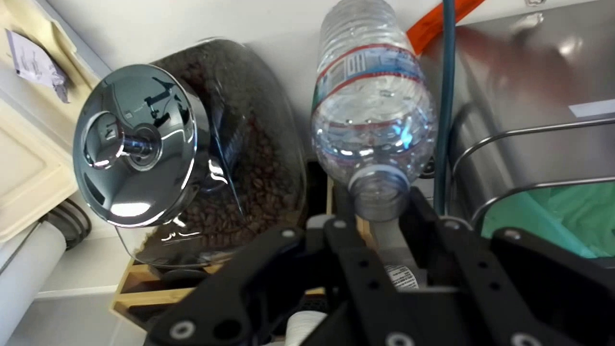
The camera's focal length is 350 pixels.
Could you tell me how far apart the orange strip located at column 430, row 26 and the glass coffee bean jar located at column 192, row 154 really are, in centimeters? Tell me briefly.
Best guess: 25.5 cm.
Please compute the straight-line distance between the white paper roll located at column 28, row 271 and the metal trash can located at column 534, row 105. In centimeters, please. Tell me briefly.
I get 64.6 cm.
